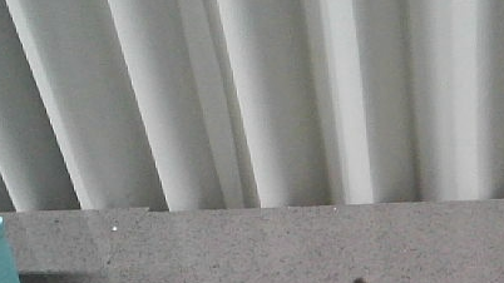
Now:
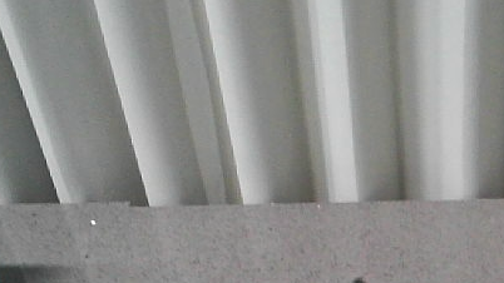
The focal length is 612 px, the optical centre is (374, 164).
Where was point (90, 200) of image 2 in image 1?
[111, 206]
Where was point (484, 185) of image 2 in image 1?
[500, 185]
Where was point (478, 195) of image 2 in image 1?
[494, 195]
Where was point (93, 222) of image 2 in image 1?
[114, 228]
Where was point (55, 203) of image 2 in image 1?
[77, 209]
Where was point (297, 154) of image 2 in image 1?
[313, 157]
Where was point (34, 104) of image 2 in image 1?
[54, 113]
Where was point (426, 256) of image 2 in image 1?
[443, 257]
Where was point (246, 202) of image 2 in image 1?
[264, 205]
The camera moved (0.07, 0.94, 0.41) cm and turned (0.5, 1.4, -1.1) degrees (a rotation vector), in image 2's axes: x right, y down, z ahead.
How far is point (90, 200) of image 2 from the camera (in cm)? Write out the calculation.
In image 1: (111, 206)
Lens distortion: small
Without the rotation = (111, 206) rotated by (-0.5, -1.4, 1.1) degrees = (92, 207)
Shift in y = 207 - 200 = 7 px, too small to triangulate
Depth by eye ≈ 80.4 cm
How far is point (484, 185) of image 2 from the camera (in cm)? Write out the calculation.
In image 1: (500, 185)
Lens distortion: small
Without the rotation = (500, 185) rotated by (-0.5, -1.4, 1.1) degrees = (484, 192)
Shift in y = 192 - 185 = 7 px, too small to triangulate
Depth by eye ≈ 74.2 cm
